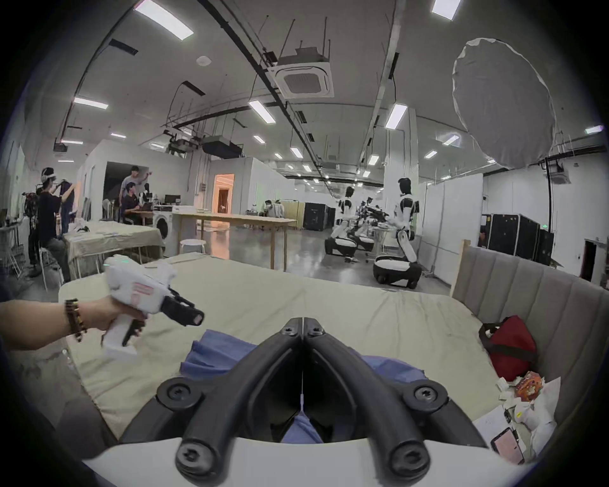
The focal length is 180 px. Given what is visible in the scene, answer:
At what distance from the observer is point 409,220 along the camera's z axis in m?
2.143

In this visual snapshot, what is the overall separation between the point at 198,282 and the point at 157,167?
298.89 inches

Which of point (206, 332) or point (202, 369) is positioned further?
point (206, 332)

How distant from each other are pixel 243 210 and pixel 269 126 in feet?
13.418

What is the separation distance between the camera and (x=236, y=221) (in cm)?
202.1

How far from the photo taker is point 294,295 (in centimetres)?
84.5

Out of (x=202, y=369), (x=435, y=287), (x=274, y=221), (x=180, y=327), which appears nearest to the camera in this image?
(x=202, y=369)

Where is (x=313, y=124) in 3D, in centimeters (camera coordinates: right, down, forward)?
(42.4, -541.0, 703.3)

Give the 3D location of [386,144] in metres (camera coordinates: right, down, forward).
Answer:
(2.910, -3.515, 5.319)

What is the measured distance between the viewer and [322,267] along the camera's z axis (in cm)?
303.5

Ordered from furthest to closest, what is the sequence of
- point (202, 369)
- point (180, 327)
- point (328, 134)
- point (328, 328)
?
point (328, 134), point (328, 328), point (180, 327), point (202, 369)

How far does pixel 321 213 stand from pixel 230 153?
4.833 m

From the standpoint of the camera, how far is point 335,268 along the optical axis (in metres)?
3.005

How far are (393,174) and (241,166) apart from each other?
235.28 inches

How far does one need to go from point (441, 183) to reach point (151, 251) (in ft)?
15.419

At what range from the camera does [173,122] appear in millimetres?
4826

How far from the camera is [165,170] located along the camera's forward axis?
5.537 m

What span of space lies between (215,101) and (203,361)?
26.033 feet

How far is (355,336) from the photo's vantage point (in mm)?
545

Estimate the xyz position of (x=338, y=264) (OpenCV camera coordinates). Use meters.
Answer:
(0.628, 0.382, 3.295)

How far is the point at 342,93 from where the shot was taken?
15.090 ft

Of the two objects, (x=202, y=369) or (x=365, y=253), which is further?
(x=365, y=253)

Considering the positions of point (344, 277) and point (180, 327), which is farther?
point (344, 277)
